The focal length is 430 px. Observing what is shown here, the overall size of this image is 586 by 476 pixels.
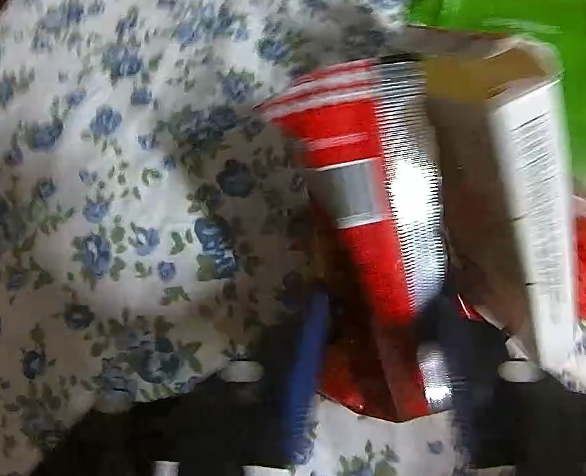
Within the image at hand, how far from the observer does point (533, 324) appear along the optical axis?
0.309 feet

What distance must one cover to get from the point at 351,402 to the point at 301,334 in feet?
0.13

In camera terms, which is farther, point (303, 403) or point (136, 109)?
point (136, 109)

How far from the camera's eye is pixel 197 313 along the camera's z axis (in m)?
0.15

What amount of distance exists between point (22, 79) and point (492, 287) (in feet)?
0.69

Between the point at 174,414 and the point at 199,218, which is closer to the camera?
the point at 174,414

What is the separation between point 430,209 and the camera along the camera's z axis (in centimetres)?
9.7

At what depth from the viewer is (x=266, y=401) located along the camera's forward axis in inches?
3.03

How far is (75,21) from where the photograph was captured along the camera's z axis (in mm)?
180

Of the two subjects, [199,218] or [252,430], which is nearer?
[252,430]

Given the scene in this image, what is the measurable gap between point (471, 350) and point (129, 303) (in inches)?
4.38

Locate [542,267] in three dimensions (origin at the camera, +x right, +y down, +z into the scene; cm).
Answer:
(5.6, 0.8, 8.6)

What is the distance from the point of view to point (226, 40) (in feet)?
0.62

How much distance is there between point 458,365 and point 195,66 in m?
0.16

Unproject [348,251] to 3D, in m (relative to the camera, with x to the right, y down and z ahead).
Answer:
(0.013, 0.003, 0.101)

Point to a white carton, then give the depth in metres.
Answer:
(536, 218), 0.081 metres

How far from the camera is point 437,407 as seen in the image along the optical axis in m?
0.11

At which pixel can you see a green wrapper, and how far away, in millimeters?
(508, 15), 112 millimeters

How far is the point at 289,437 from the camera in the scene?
0.07 m
